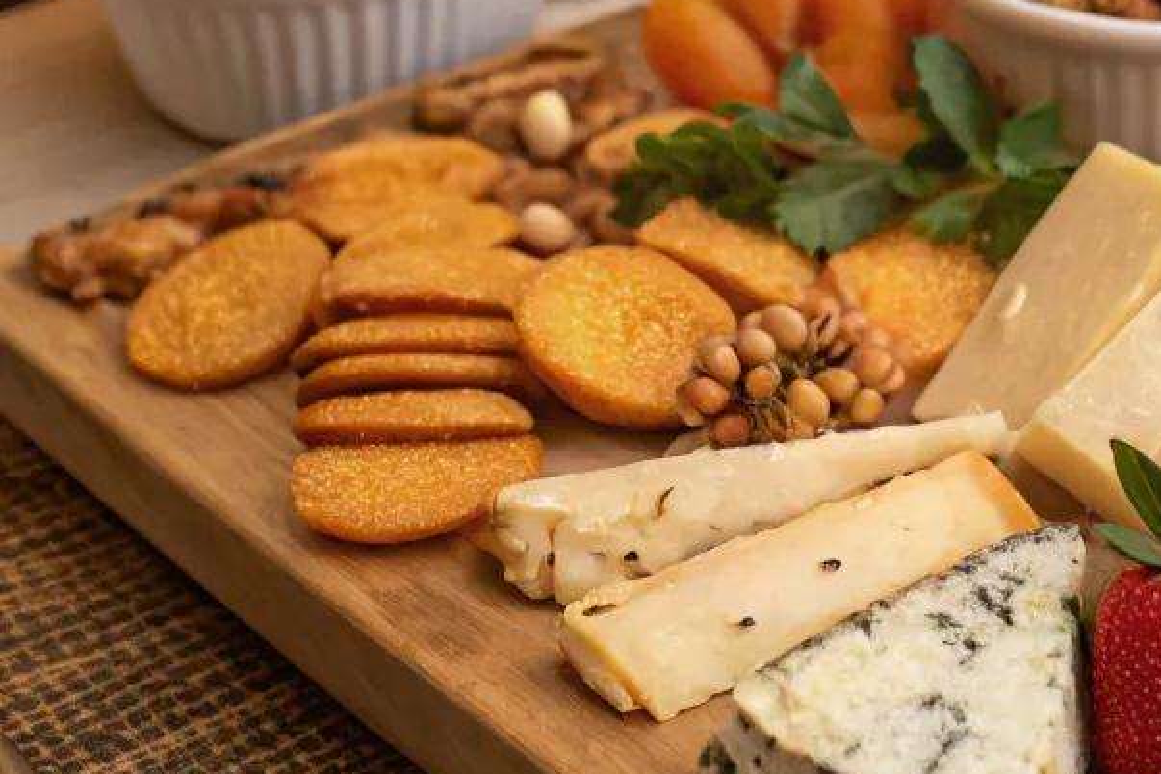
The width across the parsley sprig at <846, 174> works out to four centimetres.
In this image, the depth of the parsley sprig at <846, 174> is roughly ninety-two centimetres.
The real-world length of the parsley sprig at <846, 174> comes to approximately nine centimetres.
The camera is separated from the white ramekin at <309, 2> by ninety-seven centimetres.
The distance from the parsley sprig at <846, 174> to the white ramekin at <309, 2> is thirteen centimetres.
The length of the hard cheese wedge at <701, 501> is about ten centimetres.
